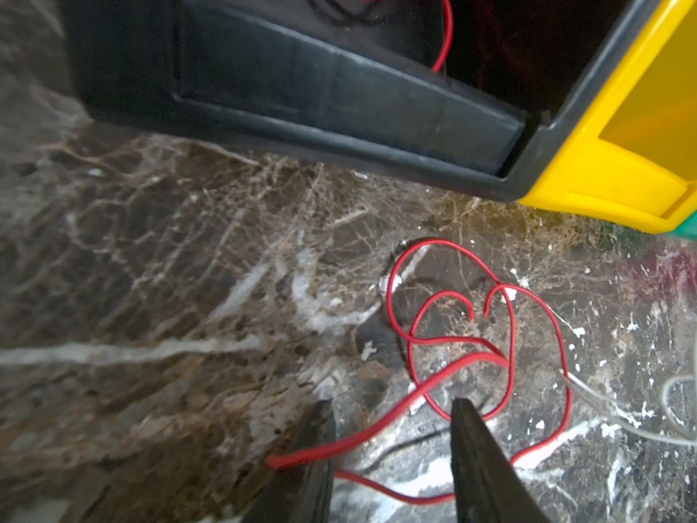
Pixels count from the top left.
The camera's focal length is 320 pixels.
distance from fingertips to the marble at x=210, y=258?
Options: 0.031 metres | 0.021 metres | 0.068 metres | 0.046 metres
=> 0.068 metres
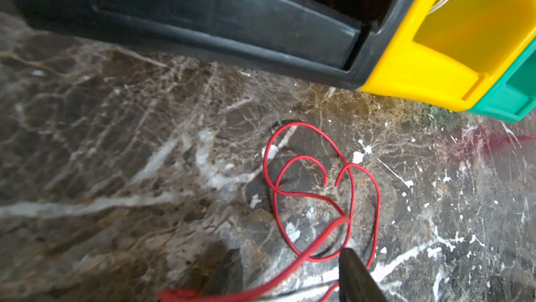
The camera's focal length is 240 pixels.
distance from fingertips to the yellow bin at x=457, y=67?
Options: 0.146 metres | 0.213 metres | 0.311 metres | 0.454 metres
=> 0.146 metres
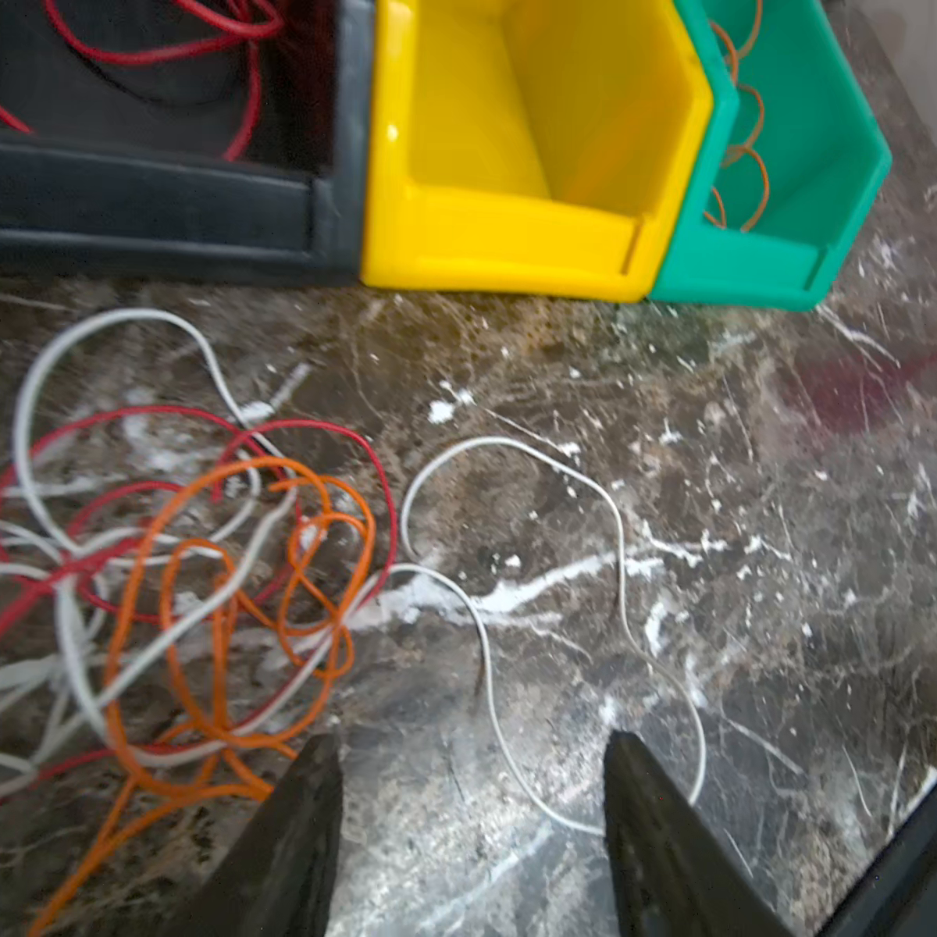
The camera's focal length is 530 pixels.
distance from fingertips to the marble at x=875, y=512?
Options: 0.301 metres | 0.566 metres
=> 0.301 metres
